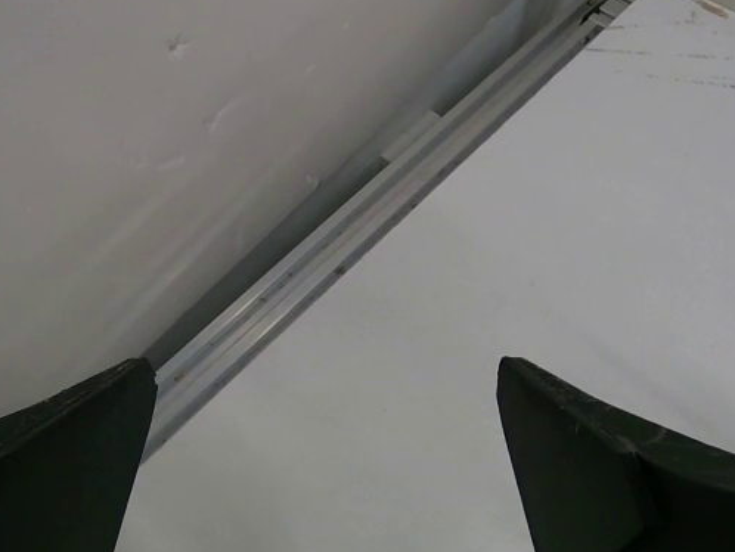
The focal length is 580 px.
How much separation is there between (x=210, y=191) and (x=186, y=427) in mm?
155

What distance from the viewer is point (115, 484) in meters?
0.123

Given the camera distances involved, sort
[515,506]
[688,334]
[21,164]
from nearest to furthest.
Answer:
[21,164] < [515,506] < [688,334]

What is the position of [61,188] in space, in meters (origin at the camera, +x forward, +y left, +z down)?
(0.281, 0.152, -0.044)

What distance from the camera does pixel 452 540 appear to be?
0.328 m

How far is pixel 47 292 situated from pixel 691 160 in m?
0.466

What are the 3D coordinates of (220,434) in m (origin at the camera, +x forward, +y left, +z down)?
(0.356, 0.093, 0.100)

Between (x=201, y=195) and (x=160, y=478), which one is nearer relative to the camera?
(x=160, y=478)

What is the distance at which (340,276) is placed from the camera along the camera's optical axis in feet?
1.363

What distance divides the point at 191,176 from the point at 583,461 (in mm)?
317

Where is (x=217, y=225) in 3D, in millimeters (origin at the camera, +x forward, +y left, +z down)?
(418, 109, -37)

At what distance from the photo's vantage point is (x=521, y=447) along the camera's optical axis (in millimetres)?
129

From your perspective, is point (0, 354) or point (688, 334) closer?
point (0, 354)

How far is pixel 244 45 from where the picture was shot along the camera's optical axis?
328mm

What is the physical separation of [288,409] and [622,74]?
1.297 feet

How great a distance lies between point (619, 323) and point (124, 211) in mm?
325

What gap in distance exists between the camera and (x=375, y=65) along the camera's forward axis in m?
0.466

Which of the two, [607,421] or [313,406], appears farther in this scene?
[313,406]

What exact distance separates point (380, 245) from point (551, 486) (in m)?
0.320

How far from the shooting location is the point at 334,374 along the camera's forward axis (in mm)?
376

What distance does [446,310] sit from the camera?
1.308 ft

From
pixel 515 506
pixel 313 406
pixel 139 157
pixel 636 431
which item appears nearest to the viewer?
pixel 636 431

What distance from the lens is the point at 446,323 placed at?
39.4 cm
